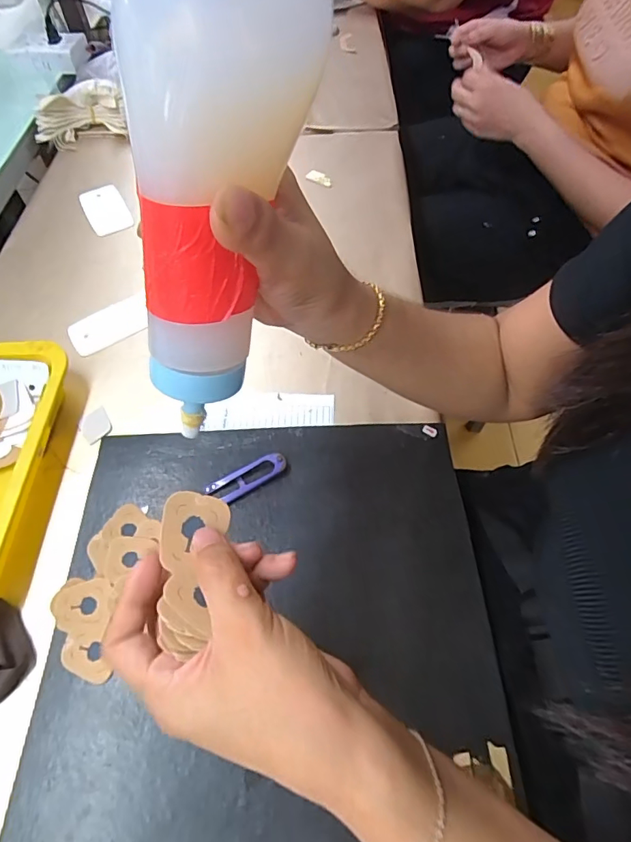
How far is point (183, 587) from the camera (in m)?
0.222
